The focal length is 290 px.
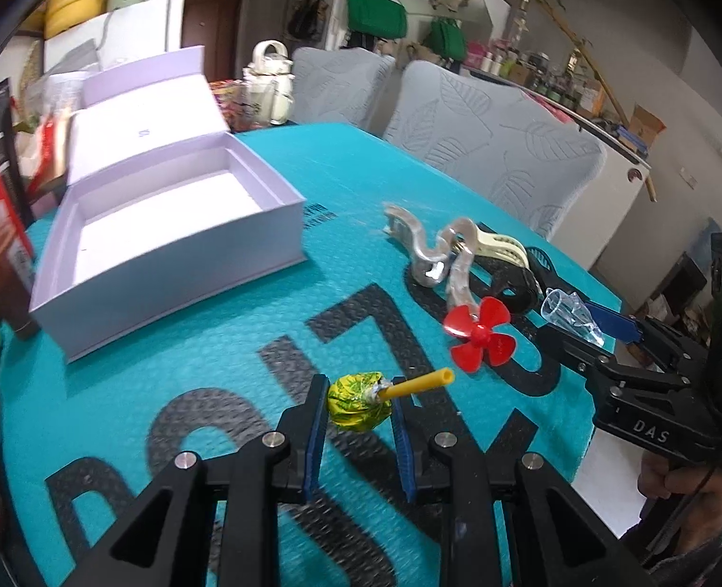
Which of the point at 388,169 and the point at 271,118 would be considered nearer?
the point at 388,169

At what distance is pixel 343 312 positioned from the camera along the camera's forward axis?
21.1 centimetres

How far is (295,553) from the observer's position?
9.9 cm

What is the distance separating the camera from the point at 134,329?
0.164 m

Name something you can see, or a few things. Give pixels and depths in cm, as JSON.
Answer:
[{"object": "yellow-green wrapped lollipop", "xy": [357, 403], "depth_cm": 10.5}]

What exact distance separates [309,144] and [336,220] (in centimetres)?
21.6

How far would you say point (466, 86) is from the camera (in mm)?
469

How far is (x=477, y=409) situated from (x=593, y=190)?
4.732ft

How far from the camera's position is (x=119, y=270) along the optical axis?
0.438ft

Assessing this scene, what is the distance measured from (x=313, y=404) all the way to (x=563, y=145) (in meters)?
0.563

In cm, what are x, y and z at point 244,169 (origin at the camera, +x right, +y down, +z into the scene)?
(-12.8, -14.0, 28.6)

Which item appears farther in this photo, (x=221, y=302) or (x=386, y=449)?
(x=221, y=302)

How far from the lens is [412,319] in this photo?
0.713 ft

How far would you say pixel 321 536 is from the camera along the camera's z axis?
10.8 centimetres

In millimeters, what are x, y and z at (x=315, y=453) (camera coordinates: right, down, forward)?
(-13, 47, 77)

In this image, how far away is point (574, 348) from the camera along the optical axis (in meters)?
0.124

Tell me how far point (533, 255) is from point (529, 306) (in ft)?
0.242

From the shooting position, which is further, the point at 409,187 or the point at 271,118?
the point at 271,118
